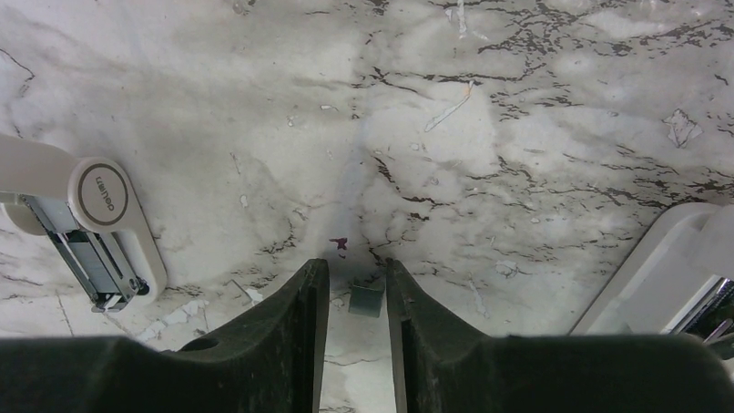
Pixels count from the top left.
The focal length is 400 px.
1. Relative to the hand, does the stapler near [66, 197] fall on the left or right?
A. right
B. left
B.
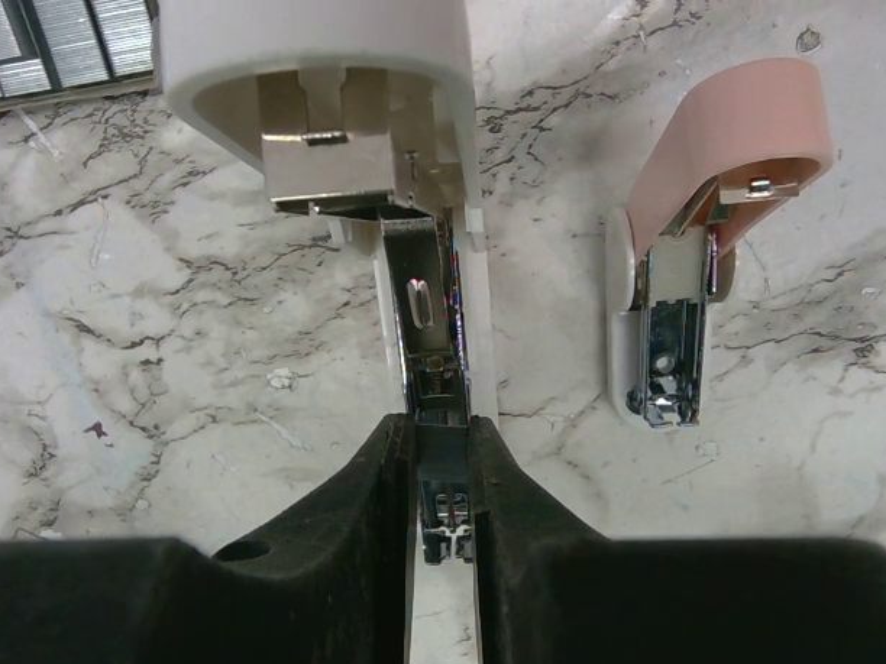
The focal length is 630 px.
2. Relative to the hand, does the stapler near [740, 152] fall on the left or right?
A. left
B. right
B.
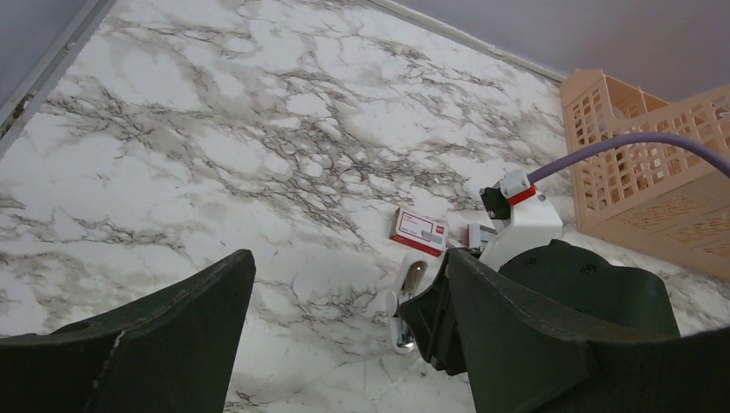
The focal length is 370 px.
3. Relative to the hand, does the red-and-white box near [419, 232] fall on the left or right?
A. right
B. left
A.
